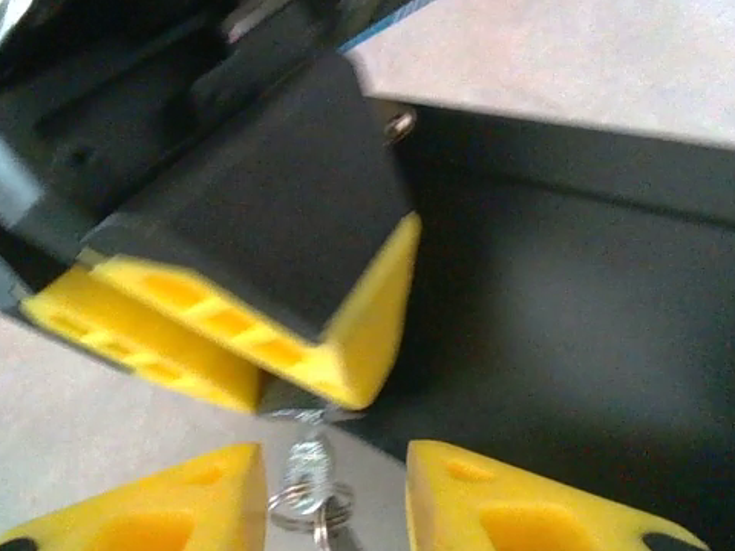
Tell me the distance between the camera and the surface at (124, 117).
The surface at (124, 117) sits about 7.9 centimetres away.
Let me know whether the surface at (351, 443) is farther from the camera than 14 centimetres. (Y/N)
Y.
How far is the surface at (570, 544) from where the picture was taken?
The camera is 7.0 centimetres from the surface at (570, 544).
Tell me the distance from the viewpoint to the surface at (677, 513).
Close to 11.6 centimetres.
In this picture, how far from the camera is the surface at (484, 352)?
I'd estimate 13.5 centimetres.
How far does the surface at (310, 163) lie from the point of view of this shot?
Depth: 9.3 centimetres.
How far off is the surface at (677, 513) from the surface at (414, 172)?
roughly 9.1 centimetres
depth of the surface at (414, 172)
It's roughly 15.3 centimetres from the lens.
